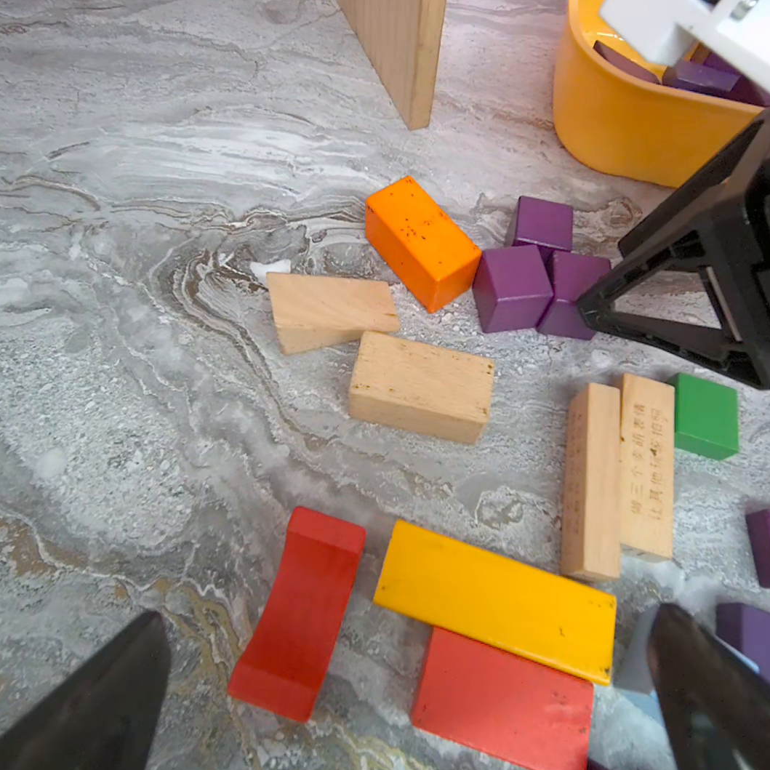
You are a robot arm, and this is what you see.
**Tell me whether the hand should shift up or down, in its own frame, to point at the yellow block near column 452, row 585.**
down

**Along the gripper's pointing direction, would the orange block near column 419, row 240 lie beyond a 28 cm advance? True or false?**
false

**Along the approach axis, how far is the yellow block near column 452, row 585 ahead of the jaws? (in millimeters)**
about 66 mm

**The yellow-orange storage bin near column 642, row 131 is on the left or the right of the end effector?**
right

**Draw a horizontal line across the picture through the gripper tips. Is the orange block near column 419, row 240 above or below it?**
above

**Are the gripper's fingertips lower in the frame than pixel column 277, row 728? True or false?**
false

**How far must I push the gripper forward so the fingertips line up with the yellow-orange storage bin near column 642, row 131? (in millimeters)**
about 232 mm

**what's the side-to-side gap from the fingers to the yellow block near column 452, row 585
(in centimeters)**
1.6 cm to the right

